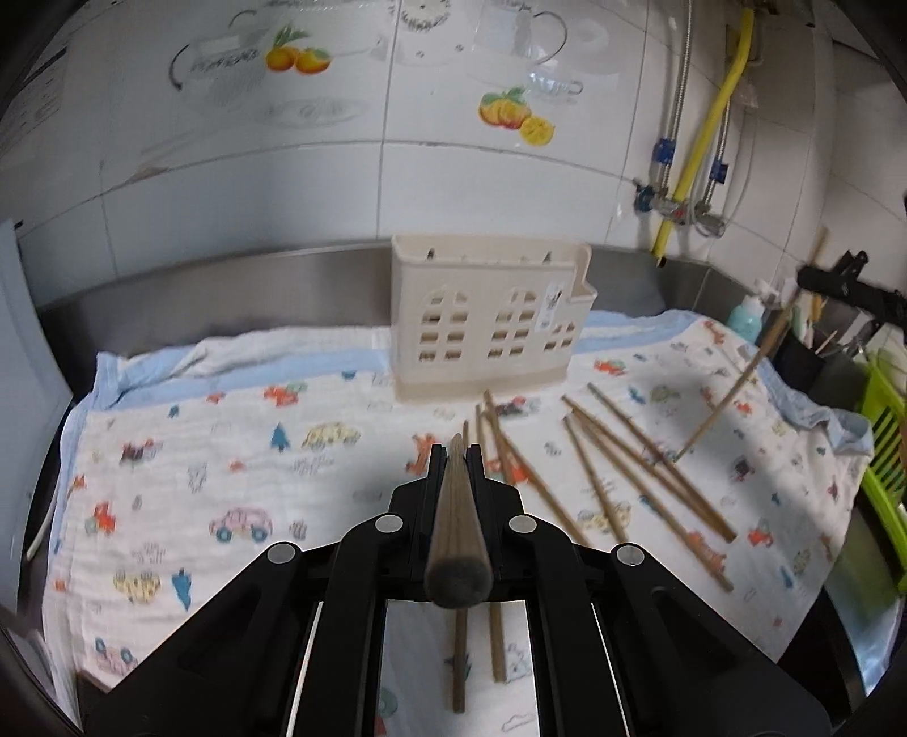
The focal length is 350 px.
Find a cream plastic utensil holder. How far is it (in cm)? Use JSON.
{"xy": [492, 313], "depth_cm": 28.5}
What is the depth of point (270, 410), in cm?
29.2
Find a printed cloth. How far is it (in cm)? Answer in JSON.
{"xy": [181, 490], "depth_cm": 20.6}
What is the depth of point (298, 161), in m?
0.277
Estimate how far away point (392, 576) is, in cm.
6.0
